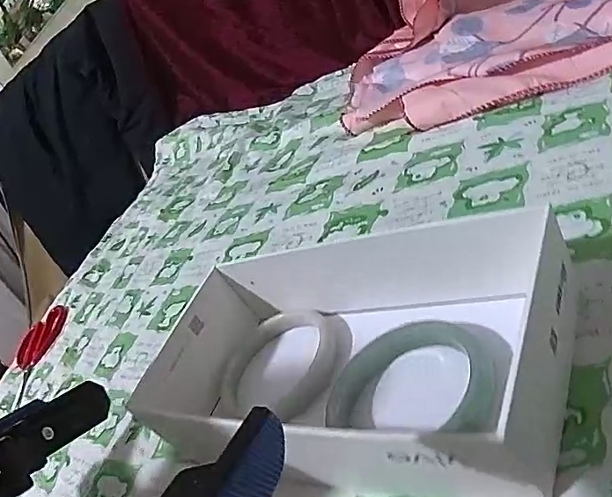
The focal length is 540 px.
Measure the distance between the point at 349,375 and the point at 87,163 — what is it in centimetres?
92.5

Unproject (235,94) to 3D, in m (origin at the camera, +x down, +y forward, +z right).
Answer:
(-0.204, 0.708, -0.102)

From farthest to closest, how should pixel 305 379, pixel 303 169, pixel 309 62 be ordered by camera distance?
pixel 309 62, pixel 303 169, pixel 305 379

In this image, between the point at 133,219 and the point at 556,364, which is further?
the point at 133,219

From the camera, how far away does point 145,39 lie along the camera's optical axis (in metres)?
0.736

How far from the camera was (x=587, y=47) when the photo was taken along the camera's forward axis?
320 mm

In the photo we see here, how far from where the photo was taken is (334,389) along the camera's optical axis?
0.229 m

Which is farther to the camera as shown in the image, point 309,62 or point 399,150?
point 309,62

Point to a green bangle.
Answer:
[422, 375]

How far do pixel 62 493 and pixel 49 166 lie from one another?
33.98 inches

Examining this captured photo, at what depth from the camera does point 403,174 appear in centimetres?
34.7

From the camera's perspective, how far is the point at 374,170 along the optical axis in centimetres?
37.9

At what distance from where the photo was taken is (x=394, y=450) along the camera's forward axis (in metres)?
0.146

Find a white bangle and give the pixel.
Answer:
[294,357]

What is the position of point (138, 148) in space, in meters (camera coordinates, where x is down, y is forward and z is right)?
(-0.185, 0.976, -0.321)

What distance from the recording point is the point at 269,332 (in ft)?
0.956

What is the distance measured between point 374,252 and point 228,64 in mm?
539

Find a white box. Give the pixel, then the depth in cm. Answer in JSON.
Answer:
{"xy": [541, 309], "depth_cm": 15.3}

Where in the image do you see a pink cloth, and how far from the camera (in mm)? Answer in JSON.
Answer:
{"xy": [593, 27], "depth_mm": 337}

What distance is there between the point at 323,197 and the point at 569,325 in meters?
0.236

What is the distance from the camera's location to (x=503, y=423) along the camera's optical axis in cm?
12.3
